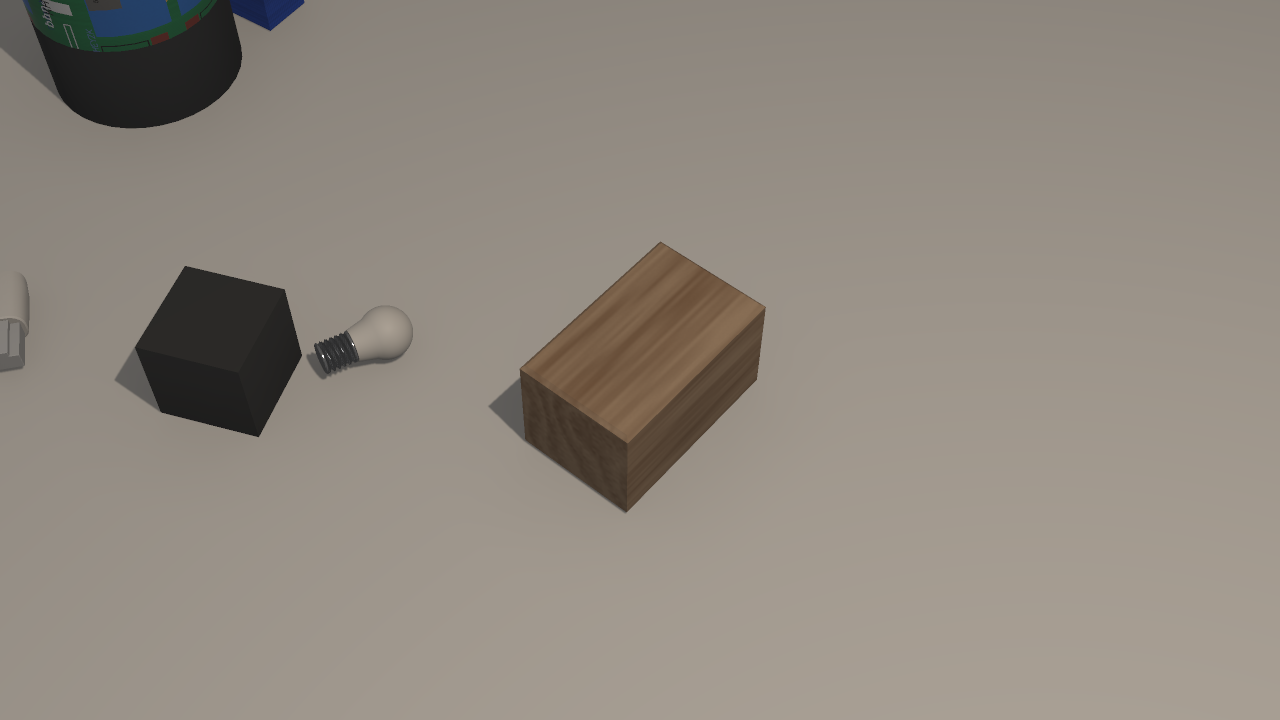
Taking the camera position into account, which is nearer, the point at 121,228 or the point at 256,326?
the point at 256,326

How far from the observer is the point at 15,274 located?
0.554m

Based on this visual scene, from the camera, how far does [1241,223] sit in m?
0.594

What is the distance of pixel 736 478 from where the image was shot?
51.9 cm

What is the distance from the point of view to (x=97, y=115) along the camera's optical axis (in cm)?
61.4

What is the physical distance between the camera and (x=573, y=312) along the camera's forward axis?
56.2 centimetres

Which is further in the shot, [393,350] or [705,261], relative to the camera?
[705,261]

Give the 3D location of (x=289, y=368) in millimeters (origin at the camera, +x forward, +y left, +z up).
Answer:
(539, 123, -3)

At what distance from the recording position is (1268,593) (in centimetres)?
49.5

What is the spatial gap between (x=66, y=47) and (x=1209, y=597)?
1.496ft

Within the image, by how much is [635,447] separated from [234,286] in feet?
0.490

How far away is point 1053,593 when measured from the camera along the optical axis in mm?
494

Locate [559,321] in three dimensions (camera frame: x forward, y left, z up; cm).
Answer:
(55.9, 2.9, 1.4)

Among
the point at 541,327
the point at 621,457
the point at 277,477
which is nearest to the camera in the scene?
the point at 621,457

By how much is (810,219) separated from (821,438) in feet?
0.335

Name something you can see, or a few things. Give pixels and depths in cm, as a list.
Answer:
- bulb (368,339): 53.4 cm

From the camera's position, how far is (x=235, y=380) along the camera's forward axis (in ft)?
1.647

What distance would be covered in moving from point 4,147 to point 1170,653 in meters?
0.470
